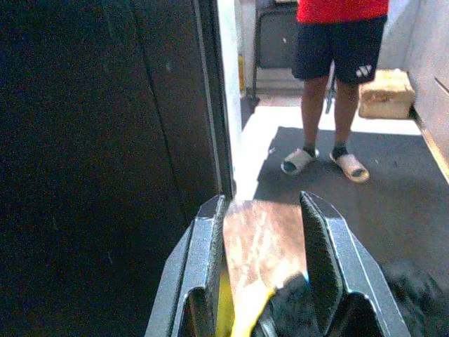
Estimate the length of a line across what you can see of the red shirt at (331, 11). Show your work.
Physical size ~ 30.7 cm
Edge pixels: (297, 11), (386, 11)
Size in the image = 386 - 297 = 89 px
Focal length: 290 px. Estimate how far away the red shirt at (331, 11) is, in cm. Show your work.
Depth = focal length * physical size / size in the image = 290 * 30.7 / 89 = 100.0 cm
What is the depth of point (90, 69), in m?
0.174
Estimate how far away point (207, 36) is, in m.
0.890
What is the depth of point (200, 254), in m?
0.078
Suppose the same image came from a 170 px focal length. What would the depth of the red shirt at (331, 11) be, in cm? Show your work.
Depth = focal length * physical size / size in the image = 170 * 30.7 / 89 = 58.6 cm
